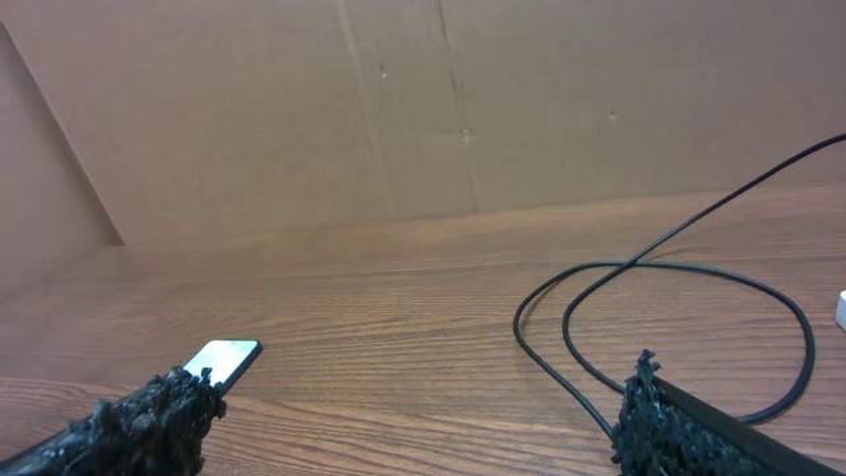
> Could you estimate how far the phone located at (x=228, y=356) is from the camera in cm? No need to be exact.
around 45 cm
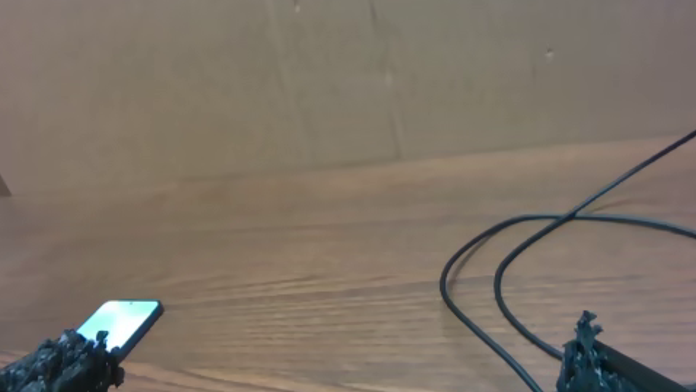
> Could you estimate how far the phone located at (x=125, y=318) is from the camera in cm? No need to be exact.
around 45 cm
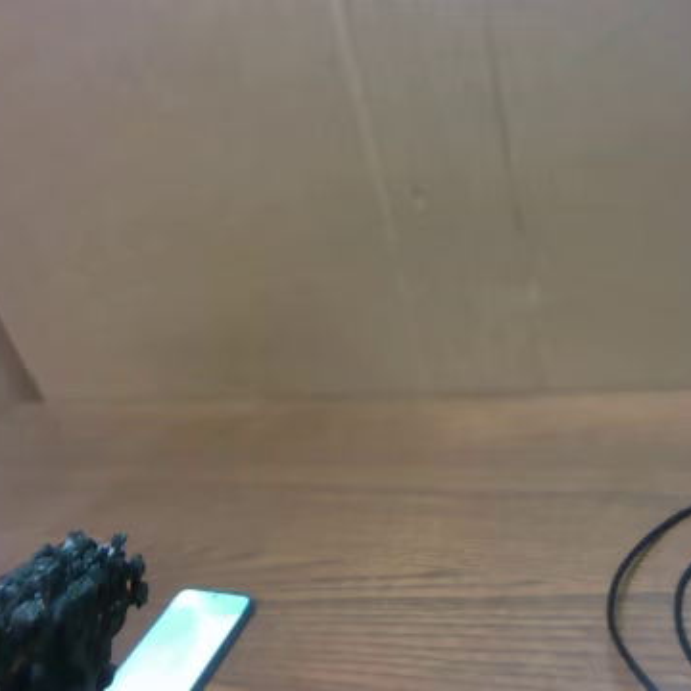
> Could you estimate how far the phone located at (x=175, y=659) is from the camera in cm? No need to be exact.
around 45 cm
